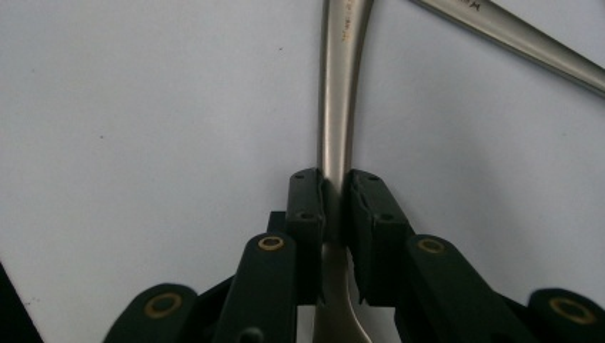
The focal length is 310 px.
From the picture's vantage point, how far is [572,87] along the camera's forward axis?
0.363 feet

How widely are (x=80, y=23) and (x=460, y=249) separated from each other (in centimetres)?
15.6

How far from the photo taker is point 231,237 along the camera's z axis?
0.358ft

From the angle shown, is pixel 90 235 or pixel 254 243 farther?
pixel 90 235

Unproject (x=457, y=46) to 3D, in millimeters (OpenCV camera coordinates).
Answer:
(56, -45, 110)

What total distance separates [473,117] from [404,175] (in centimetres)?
3.2

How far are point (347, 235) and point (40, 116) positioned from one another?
0.11 m

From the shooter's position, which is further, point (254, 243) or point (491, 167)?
point (491, 167)

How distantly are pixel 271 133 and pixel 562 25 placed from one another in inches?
4.39

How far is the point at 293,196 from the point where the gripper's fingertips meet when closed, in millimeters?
32

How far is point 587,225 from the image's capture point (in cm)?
11.1

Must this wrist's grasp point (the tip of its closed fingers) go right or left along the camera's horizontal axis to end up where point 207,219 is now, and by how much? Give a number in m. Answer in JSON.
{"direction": "left", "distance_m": 0.042}

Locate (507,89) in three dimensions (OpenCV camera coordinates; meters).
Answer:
(0.074, -0.030, 0.110)

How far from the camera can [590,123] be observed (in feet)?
0.36

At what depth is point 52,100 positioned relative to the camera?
0.11 meters

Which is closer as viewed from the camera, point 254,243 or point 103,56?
point 254,243

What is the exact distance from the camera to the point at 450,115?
0.11 metres

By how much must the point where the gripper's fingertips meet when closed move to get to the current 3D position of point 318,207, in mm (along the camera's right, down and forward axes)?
(-5, 1, -35)

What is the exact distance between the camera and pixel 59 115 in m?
0.11

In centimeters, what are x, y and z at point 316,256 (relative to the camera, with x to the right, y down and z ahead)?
(0.4, 2.0, 7.4)

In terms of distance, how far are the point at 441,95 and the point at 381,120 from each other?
0.02 metres

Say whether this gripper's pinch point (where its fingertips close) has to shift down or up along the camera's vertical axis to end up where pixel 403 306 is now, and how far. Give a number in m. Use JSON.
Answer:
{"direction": "down", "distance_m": 0.023}

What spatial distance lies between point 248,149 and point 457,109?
75 mm

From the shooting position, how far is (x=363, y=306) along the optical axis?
0.10 metres

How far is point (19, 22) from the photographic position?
107mm
